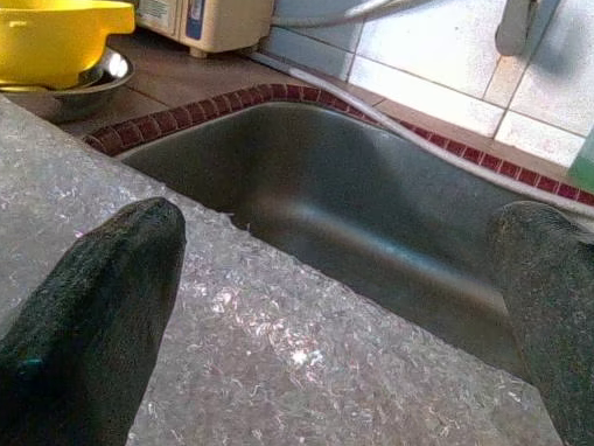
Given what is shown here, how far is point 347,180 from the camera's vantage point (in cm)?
52.4

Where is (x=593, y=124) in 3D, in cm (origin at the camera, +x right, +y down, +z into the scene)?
(30.8, -10.2, 47.6)

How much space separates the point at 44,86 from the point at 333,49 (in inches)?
13.85

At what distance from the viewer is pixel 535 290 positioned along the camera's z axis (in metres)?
0.085

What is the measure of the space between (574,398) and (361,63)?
1.756 ft

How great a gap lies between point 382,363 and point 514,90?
0.438 meters

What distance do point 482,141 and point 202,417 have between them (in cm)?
46.0

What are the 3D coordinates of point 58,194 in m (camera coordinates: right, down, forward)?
(-0.097, -0.012, 0.193)

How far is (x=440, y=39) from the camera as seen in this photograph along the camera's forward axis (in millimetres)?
510

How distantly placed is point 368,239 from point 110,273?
479mm

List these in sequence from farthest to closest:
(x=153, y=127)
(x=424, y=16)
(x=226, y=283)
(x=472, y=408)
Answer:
(x=424, y=16) → (x=153, y=127) → (x=226, y=283) → (x=472, y=408)

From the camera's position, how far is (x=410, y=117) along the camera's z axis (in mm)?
518

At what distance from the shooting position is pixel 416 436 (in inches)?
5.54

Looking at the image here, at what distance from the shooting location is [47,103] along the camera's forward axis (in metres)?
0.286

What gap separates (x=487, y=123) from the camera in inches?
20.56

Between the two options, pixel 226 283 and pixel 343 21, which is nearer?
pixel 226 283

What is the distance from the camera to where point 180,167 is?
39.3cm

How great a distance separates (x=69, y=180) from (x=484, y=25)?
17.77 inches

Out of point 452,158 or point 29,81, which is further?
point 452,158

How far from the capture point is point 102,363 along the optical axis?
0.064m

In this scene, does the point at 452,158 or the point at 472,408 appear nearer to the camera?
the point at 472,408

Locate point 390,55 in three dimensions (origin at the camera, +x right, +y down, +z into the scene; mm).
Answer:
(110, -197, 541)

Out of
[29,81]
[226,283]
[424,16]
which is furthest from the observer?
[424,16]
